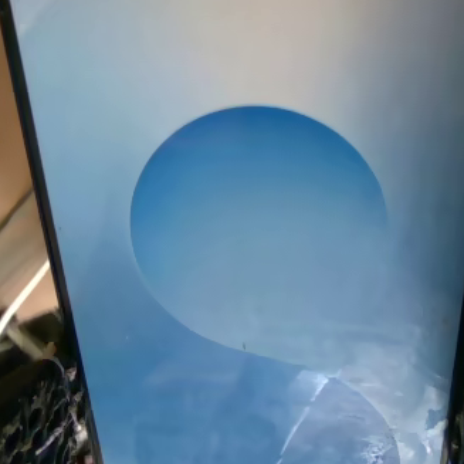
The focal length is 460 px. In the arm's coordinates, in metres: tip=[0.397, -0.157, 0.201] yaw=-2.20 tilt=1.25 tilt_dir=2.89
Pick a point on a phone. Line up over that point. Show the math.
Phone: pixel (270, 241)
Going straight down, the gripper lands at: (268, 374)
Gap right in the picture ~ 0.020 m
Gap up in the picture ~ 0.013 m
Picture right, in the arm's axes = (cos(yaw), sin(yaw)) = (cos(-2.20), sin(-2.20)) = (-0.589, -0.808)
Picture up, in the arm's axes = (-sin(yaw), cos(yaw)) = (0.808, -0.589)
Move = gap right * picture right + gap up * picture up = 0.020 * (-0.589, -0.808) + 0.013 * (0.808, -0.589) = (-0.001, -0.024) m
Target = tip + move = (0.397, -0.157) + (-0.001, -0.024) = (0.396, -0.181) m
Length of the move = sqrt((-0.001)**2 + (-0.024)**2) = 0.024 m
Lined up already (within 0.02 m)? 0.024 >= 0.02, so no
